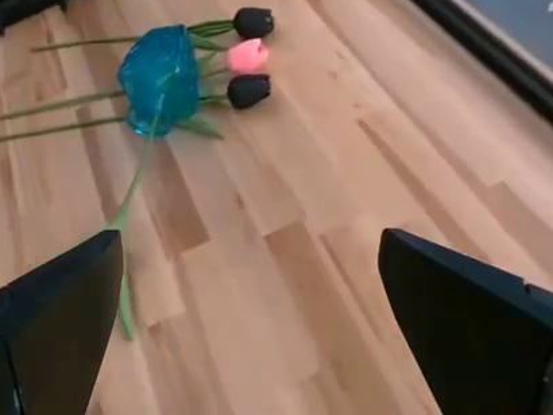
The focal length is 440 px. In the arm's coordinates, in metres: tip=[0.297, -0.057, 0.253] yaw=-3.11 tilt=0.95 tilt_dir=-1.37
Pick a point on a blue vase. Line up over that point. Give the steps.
Blue vase: pixel (158, 72)
Spot straight below the gripper: (310, 386)
Error right in the picture ≈ -0.113 m
Error up in the picture ≈ 0.268 m
Picture right, in the arm's axes = (cos(yaw), sin(yaw)) = (cos(-3.11), sin(-3.11)) = (-1.000, -0.032)
Picture up, in the arm's axes = (-sin(yaw), cos(yaw)) = (0.032, -1.000)
Move = error right * picture right + error up * picture up = -0.113 * (-1.000, -0.032) + 0.268 * (0.032, -1.000) = (0.122, -0.264) m
Goal = tip + move = (0.297, -0.057) + (0.122, -0.264) = (0.419, -0.321) m
Distance to move = sqrt(0.122^2 + (-0.264)^2) = 0.291 m
Lined up to begin with (within 0.02 m)? 0.291 >= 0.02, so no
